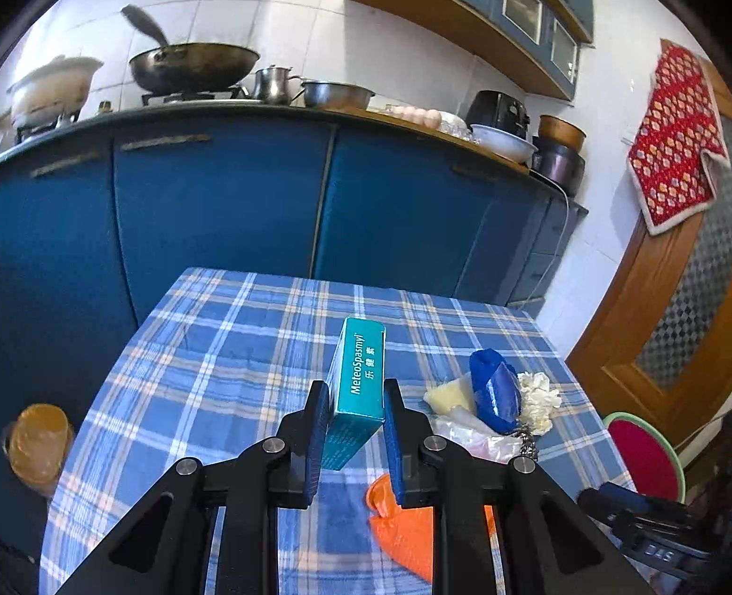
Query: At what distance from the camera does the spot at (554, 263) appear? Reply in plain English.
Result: Around 1.172 m.
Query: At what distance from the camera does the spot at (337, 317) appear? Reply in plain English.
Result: Around 0.347 m.
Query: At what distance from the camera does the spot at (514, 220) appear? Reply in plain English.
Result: Around 0.833 m.
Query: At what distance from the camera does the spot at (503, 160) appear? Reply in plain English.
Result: Around 0.656 m.
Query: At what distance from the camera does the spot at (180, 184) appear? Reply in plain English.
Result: Around 0.373 m.
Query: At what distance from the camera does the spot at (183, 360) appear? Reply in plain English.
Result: Around 0.236 m.
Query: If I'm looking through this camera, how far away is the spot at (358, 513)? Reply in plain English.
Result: Its depth is about 0.159 m.
